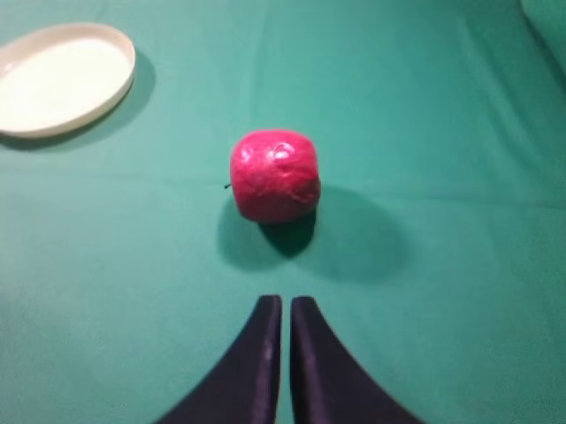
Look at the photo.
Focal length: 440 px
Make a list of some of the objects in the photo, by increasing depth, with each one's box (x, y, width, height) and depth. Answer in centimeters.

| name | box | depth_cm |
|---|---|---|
| red apple | [230, 130, 91, 93] | 31.8 |
| white plate | [0, 23, 135, 115] | 49.9 |

